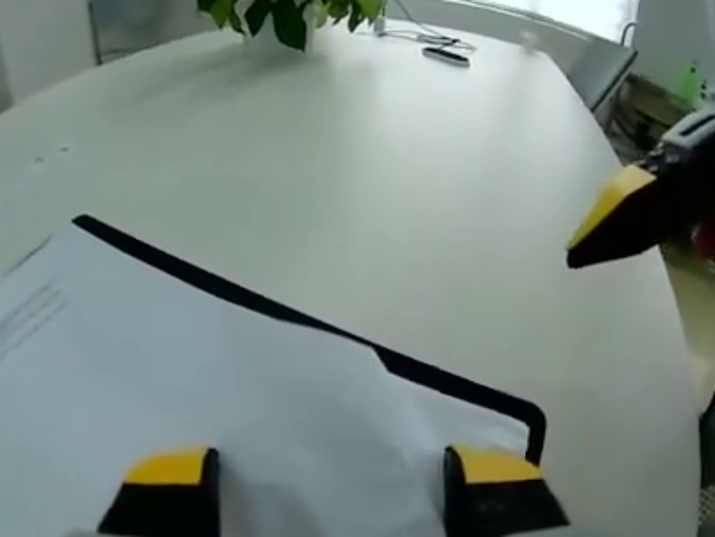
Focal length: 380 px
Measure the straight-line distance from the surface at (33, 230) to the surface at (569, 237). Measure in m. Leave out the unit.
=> 0.412
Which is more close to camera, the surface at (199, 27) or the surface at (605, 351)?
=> surface at (605, 351)
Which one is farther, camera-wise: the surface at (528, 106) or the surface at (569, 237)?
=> surface at (528, 106)
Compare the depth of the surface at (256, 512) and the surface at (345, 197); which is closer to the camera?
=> surface at (256, 512)
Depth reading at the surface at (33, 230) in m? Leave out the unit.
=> 0.213
